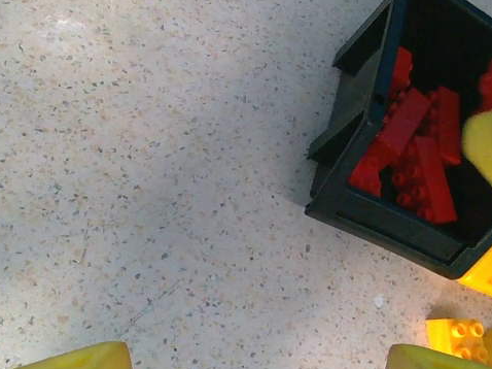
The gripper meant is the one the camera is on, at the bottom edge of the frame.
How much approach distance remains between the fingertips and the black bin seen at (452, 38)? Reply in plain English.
262 mm more.
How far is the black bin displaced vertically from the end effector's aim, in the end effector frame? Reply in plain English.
Offset is 57 mm up.
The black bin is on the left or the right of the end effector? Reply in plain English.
The answer is right.
